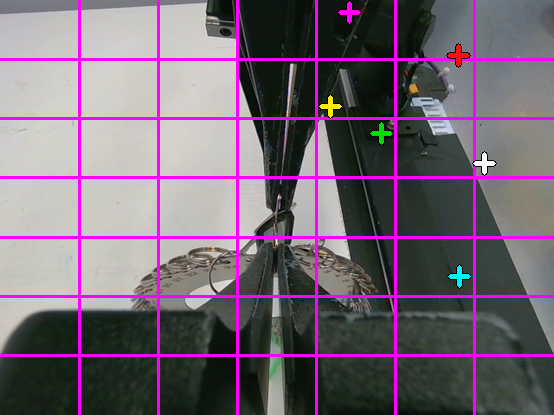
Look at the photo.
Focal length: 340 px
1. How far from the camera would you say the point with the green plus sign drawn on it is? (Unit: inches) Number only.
17.1
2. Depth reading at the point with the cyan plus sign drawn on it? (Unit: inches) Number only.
13.5
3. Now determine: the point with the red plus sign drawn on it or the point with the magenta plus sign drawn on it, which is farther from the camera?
point with the red plus sign drawn on it
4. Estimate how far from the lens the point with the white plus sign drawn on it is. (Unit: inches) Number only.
16.3
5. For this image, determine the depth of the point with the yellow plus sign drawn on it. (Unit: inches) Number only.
18.9
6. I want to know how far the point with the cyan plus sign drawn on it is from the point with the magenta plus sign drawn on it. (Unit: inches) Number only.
12.2
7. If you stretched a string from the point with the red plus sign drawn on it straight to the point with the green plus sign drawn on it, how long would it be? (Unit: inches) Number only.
8.6
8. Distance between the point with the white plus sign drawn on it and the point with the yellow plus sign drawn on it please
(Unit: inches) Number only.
8.4
